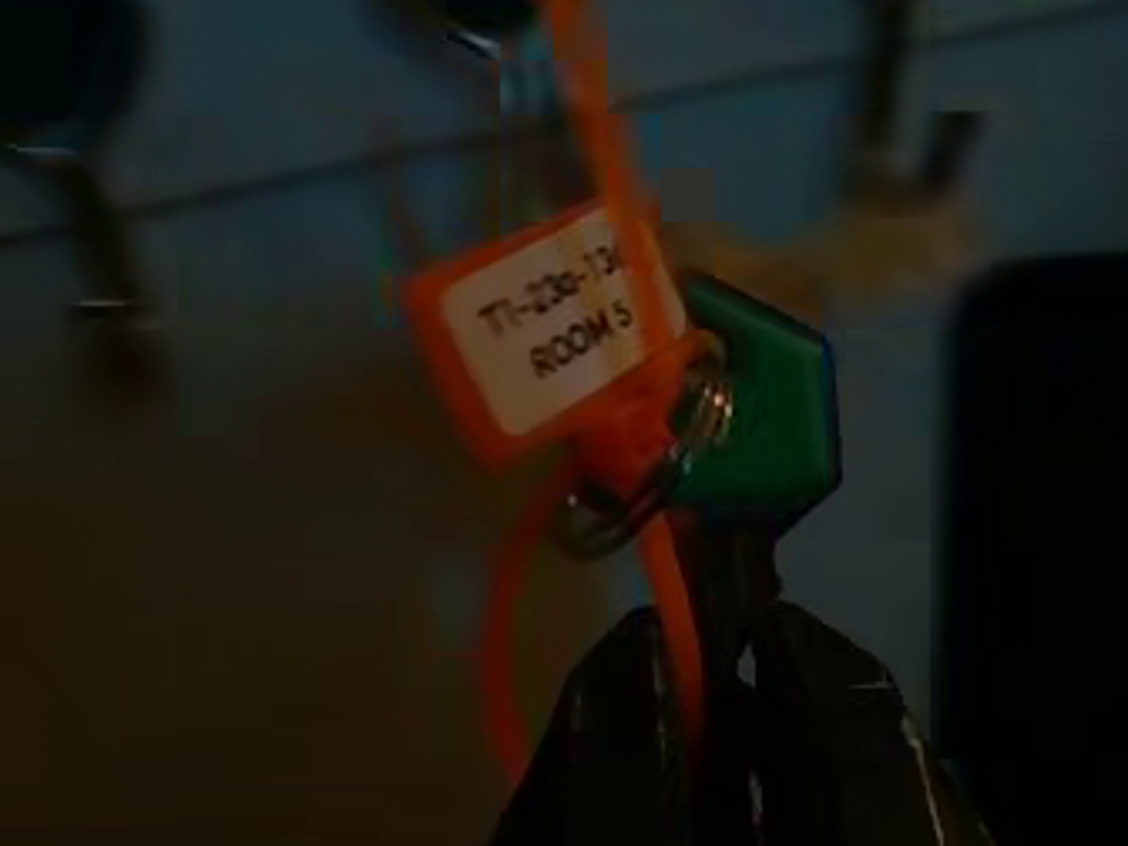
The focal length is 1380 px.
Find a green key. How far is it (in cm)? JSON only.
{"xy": [767, 471], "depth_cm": 10.3}
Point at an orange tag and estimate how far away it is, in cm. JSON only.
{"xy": [528, 320], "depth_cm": 9.5}
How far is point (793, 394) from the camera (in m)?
0.104
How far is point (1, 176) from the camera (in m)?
0.131
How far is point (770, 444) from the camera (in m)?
0.103
